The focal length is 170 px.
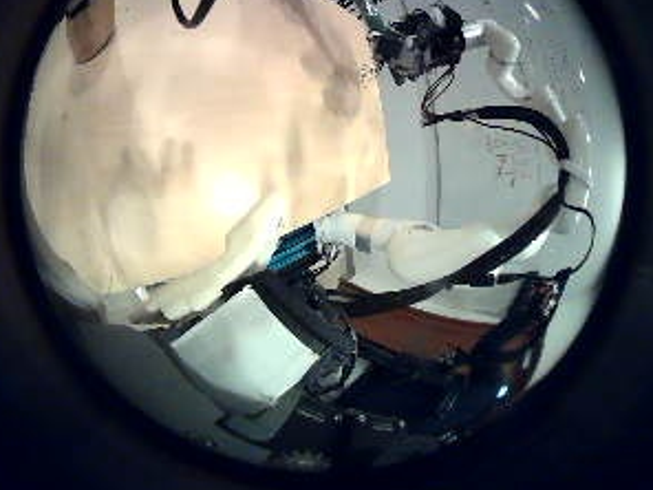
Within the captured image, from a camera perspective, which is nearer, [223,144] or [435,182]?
[223,144]

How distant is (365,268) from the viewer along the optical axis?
5.805 ft

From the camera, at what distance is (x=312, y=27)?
0.182 m

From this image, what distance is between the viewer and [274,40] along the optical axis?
6.30 inches

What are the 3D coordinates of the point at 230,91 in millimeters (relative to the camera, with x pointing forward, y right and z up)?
(176, -177, 245)

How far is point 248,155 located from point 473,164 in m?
1.147

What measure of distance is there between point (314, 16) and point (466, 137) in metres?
1.002

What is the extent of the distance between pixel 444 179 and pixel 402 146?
1.171 ft

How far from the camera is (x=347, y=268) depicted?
193.0 centimetres

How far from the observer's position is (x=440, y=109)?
630 millimetres

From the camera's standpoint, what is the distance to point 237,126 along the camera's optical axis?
21.7 cm

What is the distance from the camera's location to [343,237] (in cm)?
46.0

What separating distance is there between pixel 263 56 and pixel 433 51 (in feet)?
1.275

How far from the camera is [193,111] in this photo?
0.513ft

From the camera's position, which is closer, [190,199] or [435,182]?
[190,199]

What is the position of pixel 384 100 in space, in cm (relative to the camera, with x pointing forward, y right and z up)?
(78.2, 42.1, 90.9)

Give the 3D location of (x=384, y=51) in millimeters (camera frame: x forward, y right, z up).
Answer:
(147, 116, 321)

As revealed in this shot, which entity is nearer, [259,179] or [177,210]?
[177,210]

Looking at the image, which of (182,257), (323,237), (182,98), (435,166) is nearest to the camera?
(182,98)

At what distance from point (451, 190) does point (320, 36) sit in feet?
3.618

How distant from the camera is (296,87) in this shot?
0.253m

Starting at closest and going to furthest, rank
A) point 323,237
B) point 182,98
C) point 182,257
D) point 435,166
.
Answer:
1. point 182,98
2. point 182,257
3. point 323,237
4. point 435,166

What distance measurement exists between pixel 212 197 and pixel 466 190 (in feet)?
4.042
